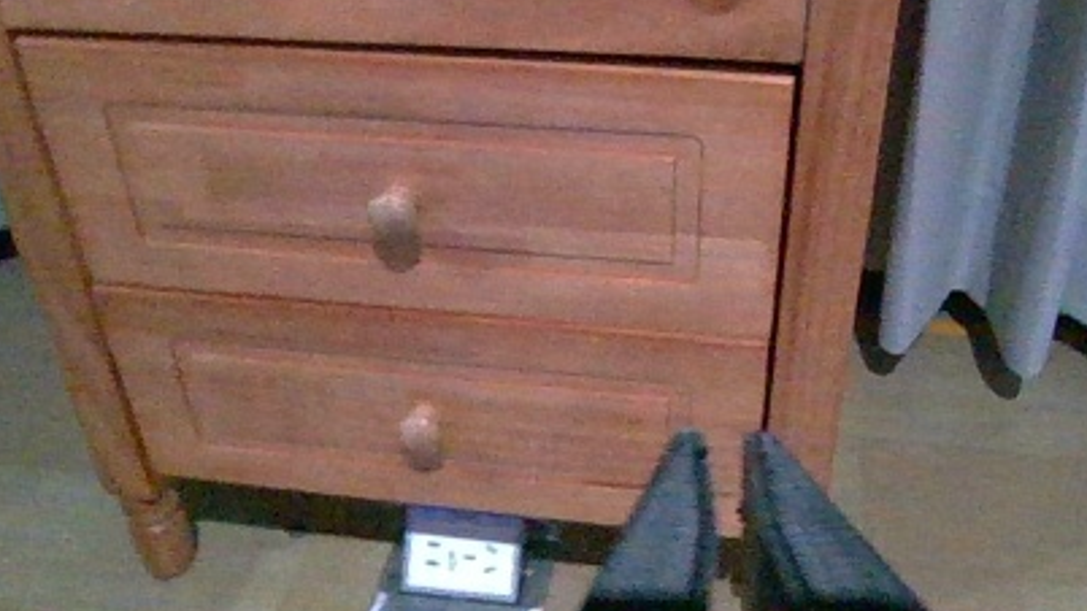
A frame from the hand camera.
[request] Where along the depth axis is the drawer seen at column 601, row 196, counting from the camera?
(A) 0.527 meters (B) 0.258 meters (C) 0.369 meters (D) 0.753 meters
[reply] (A) 0.527 meters
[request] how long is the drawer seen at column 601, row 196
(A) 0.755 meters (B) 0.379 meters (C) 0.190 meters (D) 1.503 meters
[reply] (B) 0.379 meters
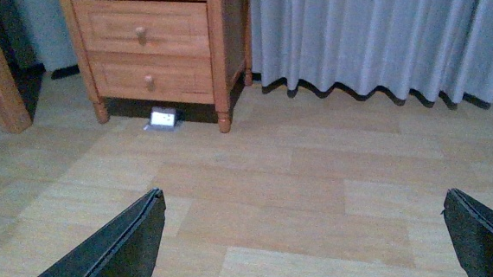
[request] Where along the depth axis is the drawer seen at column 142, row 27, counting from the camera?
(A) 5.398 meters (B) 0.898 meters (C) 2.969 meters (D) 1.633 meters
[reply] (B) 0.898 meters
